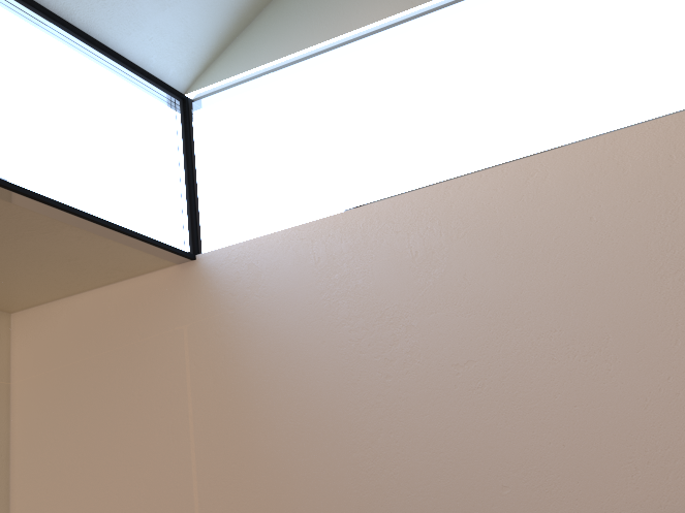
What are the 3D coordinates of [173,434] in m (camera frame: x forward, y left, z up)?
(2.79, 0.51, -0.54)

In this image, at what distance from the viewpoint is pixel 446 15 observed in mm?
2856

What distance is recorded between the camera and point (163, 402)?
284 cm

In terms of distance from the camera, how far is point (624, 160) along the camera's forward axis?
235 centimetres

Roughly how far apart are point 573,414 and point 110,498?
4.85 feet

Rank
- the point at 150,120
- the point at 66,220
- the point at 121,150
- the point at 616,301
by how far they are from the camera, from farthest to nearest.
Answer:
the point at 150,120
the point at 121,150
the point at 66,220
the point at 616,301

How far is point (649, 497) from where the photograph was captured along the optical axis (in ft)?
6.82

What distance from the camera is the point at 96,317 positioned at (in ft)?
10.1

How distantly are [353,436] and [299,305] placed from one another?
1.43ft

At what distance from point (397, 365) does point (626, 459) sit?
0.66 m

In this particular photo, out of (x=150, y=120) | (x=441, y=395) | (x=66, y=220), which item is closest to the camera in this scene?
(x=441, y=395)

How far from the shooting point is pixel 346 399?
2.53 metres

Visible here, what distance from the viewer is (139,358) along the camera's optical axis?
2.94 metres

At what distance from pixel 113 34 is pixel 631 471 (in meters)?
1.98

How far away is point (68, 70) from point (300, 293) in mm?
947

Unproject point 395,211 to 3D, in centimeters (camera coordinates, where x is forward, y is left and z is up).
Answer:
(264, -15, 13)

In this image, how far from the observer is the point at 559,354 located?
2.28 meters

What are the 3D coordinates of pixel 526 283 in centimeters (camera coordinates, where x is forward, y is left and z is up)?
(237, -48, -7)

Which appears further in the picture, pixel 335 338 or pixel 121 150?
pixel 121 150

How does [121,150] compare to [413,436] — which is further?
[121,150]

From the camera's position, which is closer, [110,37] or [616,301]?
[616,301]

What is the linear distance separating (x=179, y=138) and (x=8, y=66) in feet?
2.26

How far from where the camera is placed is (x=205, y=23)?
3055mm
